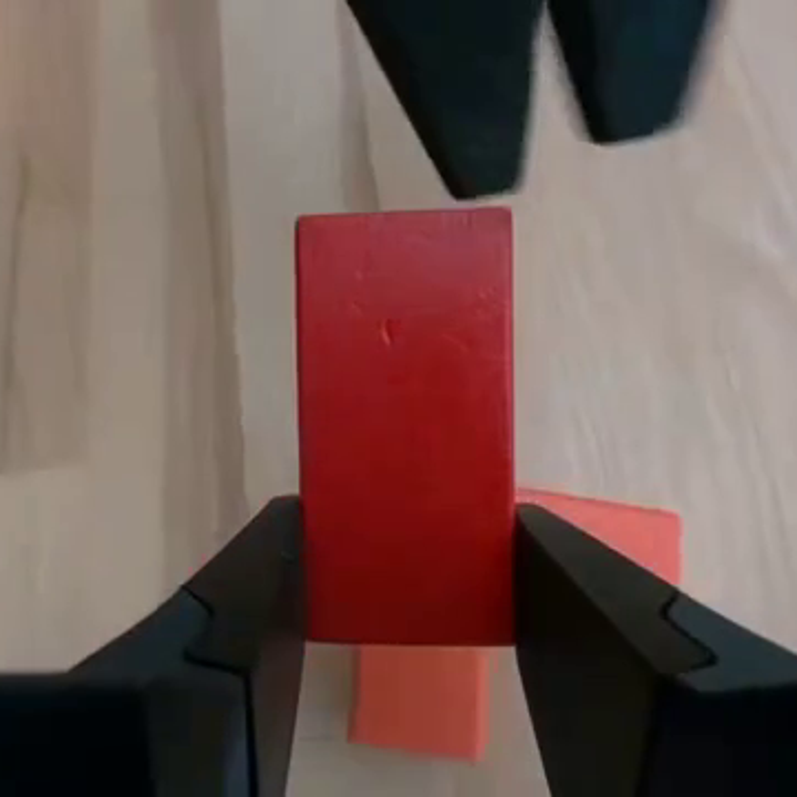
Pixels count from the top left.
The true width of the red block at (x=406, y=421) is 2.9 cm.
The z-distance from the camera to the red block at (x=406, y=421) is 9.8 cm.
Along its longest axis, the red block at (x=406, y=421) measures 5.8 cm.
